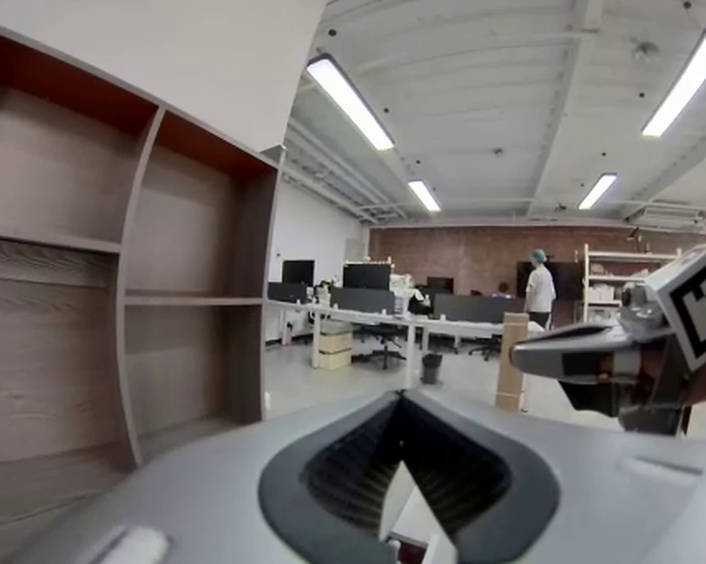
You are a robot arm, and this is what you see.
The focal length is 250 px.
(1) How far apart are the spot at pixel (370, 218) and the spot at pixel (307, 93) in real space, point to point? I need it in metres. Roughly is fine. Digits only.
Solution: 3.3
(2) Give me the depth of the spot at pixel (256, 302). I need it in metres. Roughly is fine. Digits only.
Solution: 0.5
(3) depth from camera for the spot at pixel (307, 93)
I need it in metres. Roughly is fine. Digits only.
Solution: 2.1
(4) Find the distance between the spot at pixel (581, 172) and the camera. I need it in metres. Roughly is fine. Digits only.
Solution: 2.4
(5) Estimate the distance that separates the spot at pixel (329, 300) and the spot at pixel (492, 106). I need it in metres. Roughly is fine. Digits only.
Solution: 2.8
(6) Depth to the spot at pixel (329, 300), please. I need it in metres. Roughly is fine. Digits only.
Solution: 3.0
